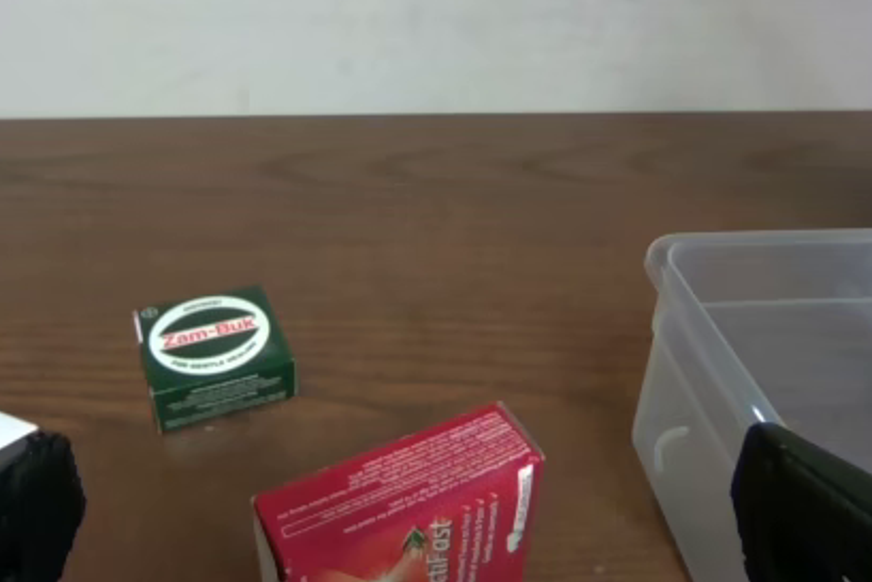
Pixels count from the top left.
Identify whether the container seen at <815, 325> is left or right of the gripper in the image.
Right

Can you tell me how I should move the hand, sideways, vertically and forward or back, to get to the red box seen at <401, 525>, in meters?
0.003 m to the right, 0.092 m down and 0.067 m forward

Straight-line distance, gripper fingertips to the green box seen at <218, 359>, in meters?
~0.234 m

